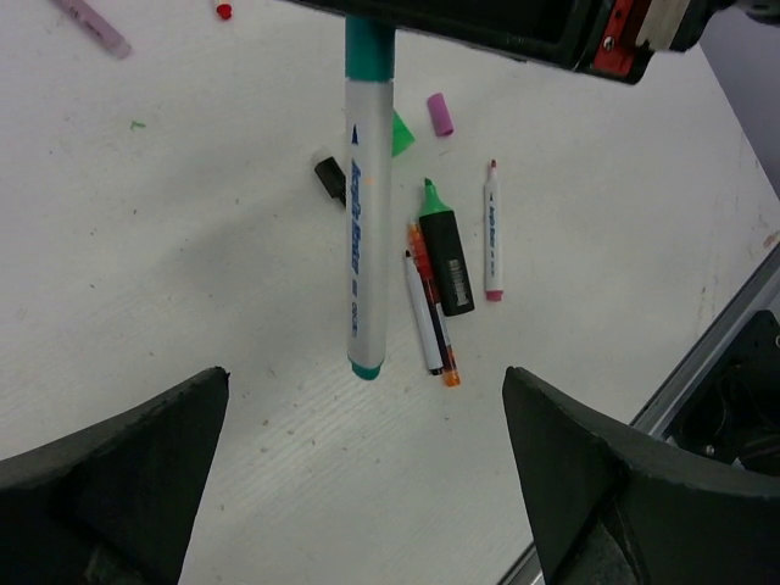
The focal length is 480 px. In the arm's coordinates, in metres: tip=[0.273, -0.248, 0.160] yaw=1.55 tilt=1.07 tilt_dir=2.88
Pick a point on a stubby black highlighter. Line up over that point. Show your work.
Stubby black highlighter: at (436, 218)
Where the gripper would land: (371, 374)
Error right in the picture ≈ 0.101 m
Error up in the picture ≈ 0.110 m
Picture right, in the arm's axes = (cos(yaw), sin(yaw)) = (cos(1.55), sin(1.55)) = (0.021, 1.000)
Picture up, in the arm's axes = (-sin(yaw), cos(yaw)) = (-1.000, 0.021)
Move = error right × picture right + error up × picture up = 0.101 × (0.021, 1.000) + 0.110 × (-1.000, 0.021) = (-0.108, 0.103) m
Goal = tip + move = (0.273, -0.248) + (-0.108, 0.103) = (0.165, -0.145) m
Length of the move = √((-0.108)² + 0.103²) = 0.149 m
Lined up already (within 0.02 m)? 0.149 ≥ 0.02, so no
